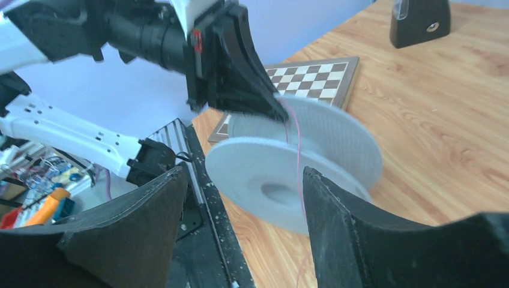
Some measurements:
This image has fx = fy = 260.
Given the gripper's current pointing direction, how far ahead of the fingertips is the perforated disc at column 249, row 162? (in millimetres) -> The perforated disc at column 249, row 162: 71 millimetres.
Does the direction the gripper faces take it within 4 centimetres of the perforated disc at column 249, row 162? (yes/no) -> no
